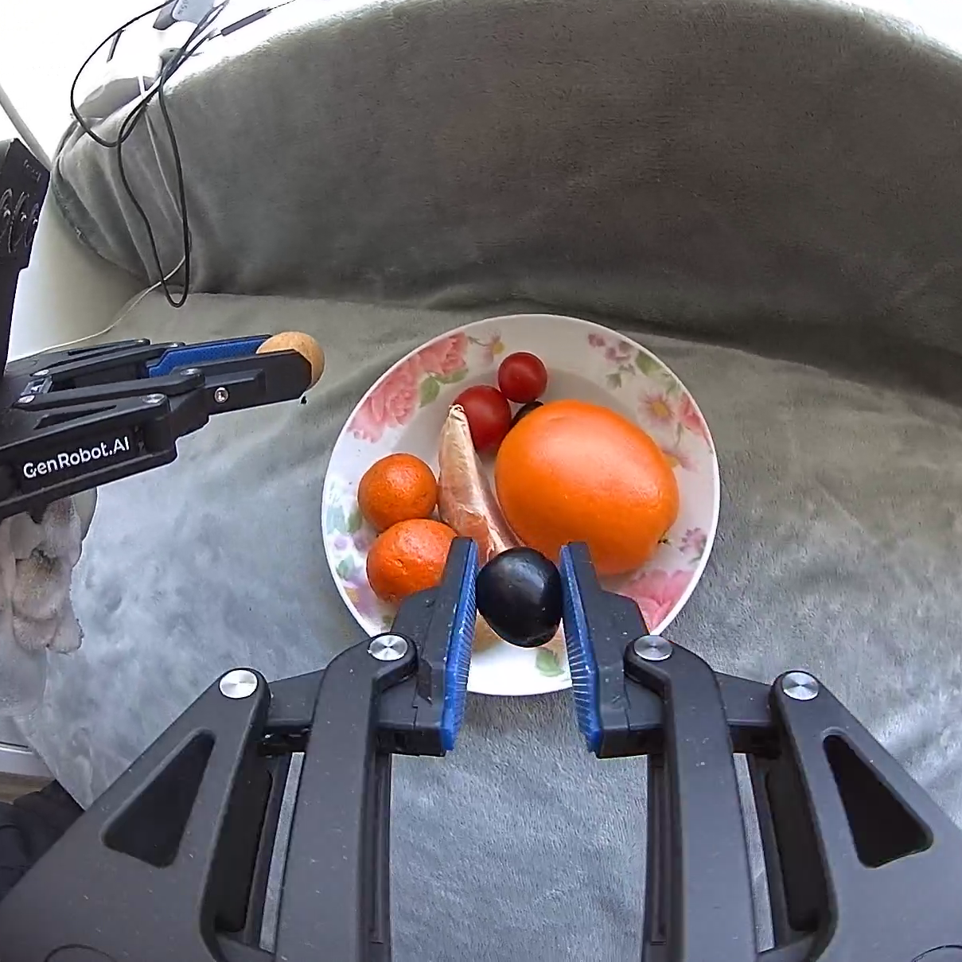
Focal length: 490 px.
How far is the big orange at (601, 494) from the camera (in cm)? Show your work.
Physical size ≈ 7.2 cm
Edges: (502, 442), (667, 529)
Apparent size = √((667 − 502)² + (529 − 442)²) = 187 px
Depth = focal length × physical size / apparent size = 490 × 7.2 / 187 = 18.9 cm
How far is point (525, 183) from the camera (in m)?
0.23
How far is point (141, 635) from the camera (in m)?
0.23
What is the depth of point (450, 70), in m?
0.18
